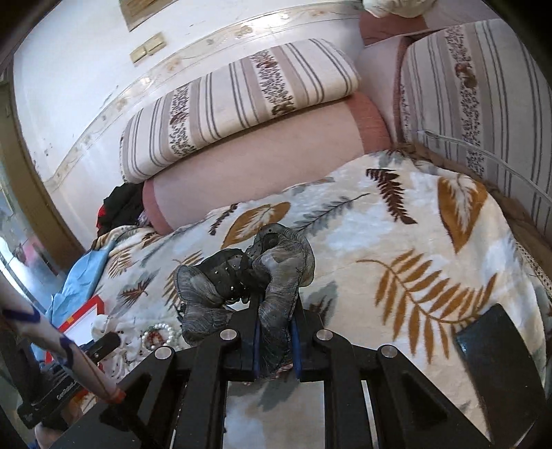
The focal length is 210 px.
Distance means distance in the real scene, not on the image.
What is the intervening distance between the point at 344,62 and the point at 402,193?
382 millimetres

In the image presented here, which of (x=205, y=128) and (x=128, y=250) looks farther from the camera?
(x=128, y=250)

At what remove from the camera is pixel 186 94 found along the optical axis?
50.6 centimetres

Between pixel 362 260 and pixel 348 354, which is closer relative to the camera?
pixel 348 354

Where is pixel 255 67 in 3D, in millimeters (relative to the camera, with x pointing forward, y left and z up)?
(453, 48, 480)

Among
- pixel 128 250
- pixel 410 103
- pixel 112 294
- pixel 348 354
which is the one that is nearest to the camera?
pixel 348 354

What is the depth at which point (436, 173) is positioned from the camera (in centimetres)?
30.1

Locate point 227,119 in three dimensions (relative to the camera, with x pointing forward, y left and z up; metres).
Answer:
(0.445, 0.108, 0.286)

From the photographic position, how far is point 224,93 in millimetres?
459

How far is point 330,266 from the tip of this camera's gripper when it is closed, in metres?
0.164

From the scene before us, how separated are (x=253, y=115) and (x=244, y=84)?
0.118 m

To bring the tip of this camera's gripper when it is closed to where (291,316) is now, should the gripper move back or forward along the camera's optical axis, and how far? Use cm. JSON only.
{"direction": "back", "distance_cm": 3.8}

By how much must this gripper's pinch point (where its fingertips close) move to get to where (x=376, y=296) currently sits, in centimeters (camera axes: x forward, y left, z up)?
(8.2, -11.5, -2.9)

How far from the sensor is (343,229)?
0.316 m

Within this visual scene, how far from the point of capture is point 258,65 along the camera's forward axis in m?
0.451

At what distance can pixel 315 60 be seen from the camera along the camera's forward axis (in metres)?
0.405

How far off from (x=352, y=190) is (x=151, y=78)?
2.896 feet

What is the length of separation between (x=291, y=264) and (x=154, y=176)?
66.0 centimetres

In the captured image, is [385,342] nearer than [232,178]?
Yes

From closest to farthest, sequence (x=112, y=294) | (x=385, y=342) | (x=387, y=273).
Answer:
(x=385, y=342) → (x=387, y=273) → (x=112, y=294)

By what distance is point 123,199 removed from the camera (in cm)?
71.8

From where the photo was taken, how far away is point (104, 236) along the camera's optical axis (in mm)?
690

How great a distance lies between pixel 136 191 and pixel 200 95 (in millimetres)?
468

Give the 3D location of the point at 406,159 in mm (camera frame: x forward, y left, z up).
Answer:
(404, -317, 187)

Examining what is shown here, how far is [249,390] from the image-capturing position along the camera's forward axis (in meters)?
0.181

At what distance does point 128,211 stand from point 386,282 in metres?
0.871

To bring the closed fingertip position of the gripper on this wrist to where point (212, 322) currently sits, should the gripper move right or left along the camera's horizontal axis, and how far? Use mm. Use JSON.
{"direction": "left", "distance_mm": 33}
